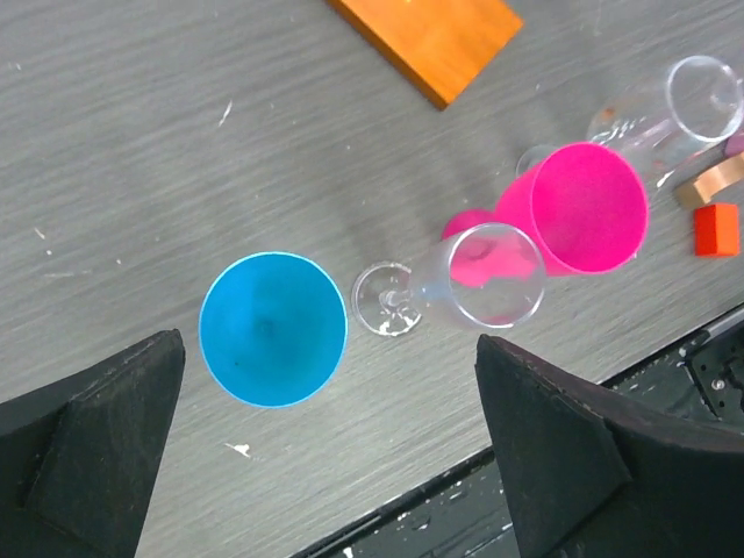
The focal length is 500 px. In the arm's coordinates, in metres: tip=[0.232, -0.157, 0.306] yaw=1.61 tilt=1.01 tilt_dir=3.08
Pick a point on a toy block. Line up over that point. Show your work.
Toy block: at (437, 37)
Spot straight below the gripper: (278, 346)
Error right in the picture: about 0.142 m
Error up in the picture: about 0.288 m
Picture right, in the arm's axes = (cos(yaw), sin(yaw)) = (cos(1.61), sin(1.61)) = (-0.039, 0.999)
Picture up, in the arm's axes = (-sin(yaw), cos(yaw)) = (-0.999, -0.039)
Move = error right * picture right + error up * picture up = 0.142 * (-0.039, 0.999) + 0.288 * (-0.999, -0.039) = (-0.293, 0.131) m
New position = tip + move = (0.232, -0.157) + (-0.293, 0.131) = (-0.061, -0.026) m
Distance to move = sqrt((-0.293)^2 + 0.131^2) = 0.321 m
Lined up before moving (within 0.02 m)? 0.321 >= 0.02, so no
